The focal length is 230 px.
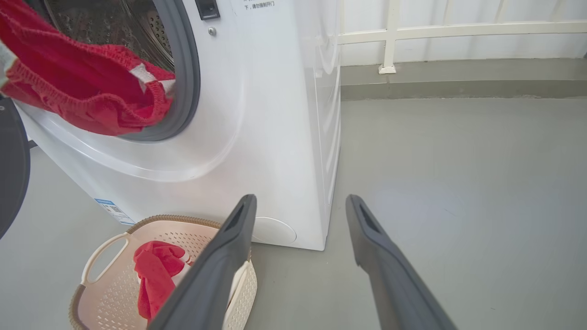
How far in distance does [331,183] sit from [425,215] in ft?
0.704

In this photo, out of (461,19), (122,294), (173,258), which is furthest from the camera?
(461,19)

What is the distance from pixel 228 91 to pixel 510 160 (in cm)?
68.7

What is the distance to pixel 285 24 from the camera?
7.27 inches

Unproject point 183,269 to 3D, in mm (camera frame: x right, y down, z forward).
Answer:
(-171, 164, 346)

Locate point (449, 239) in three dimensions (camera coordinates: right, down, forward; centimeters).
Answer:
(30.4, 14.6, 42.7)

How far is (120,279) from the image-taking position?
1.287 feet

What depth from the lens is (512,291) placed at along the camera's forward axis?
1.129 ft

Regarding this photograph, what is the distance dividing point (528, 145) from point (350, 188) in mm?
498

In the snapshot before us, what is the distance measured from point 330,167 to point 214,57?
0.908 ft

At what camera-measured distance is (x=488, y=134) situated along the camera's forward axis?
0.628 meters

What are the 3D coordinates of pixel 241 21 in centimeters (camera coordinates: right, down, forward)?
(-4.4, -12.3, 19.1)

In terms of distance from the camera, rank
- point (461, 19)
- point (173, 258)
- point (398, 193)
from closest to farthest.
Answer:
point (173, 258), point (398, 193), point (461, 19)

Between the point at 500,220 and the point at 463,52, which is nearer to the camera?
the point at 500,220

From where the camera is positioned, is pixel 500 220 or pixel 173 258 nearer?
pixel 173 258

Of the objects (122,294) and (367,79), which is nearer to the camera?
(122,294)

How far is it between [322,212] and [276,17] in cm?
27.4

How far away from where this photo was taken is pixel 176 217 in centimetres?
41.3

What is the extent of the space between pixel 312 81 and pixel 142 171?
1.132 feet

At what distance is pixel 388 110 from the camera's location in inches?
31.26

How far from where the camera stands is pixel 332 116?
1.361 ft

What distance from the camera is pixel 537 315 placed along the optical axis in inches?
12.32

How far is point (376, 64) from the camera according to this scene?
0.906m
